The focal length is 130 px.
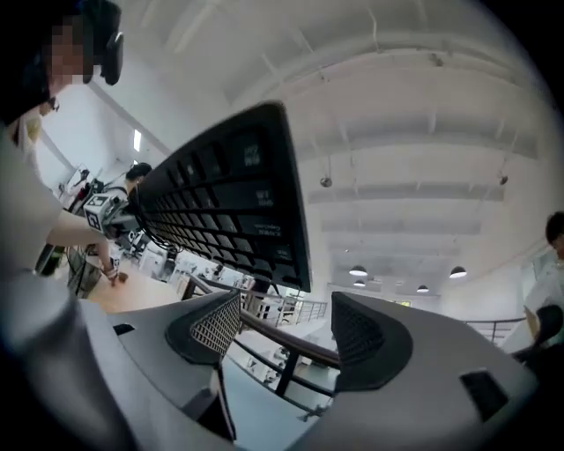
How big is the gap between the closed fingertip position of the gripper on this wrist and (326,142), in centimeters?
257.4

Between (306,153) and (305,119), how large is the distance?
68.7 centimetres

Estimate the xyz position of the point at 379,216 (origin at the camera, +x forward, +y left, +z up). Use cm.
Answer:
(312.8, -257.3, 28.3)

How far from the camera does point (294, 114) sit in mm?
1729

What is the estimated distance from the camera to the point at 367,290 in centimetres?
547.5

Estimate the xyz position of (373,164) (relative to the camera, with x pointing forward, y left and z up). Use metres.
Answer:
(2.117, -1.702, 1.191)

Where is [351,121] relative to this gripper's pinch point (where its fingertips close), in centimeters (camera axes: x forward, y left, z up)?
(146.1, -102.5, 165.1)

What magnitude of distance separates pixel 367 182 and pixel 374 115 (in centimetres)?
146.6

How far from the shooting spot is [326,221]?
4175 mm

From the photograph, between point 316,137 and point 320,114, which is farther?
point 316,137

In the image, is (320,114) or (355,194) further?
(355,194)

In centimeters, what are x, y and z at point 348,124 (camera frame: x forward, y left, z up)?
(163.4, -99.9, 157.7)

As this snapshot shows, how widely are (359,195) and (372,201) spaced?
37.3 centimetres

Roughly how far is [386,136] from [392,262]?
4.670 meters

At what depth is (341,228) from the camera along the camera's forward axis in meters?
4.148

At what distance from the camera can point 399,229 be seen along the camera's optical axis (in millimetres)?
3103

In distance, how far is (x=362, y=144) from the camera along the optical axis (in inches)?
71.31

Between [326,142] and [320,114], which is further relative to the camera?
[326,142]

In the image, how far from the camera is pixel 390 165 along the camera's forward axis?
77.86 inches

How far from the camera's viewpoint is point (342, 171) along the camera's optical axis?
2530mm

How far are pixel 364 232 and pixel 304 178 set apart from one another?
2590 millimetres

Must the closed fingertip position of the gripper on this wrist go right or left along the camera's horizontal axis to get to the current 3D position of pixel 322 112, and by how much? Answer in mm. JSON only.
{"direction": "right", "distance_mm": 597}

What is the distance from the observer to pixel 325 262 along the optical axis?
18.910 feet

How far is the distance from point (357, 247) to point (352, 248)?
0.223 meters
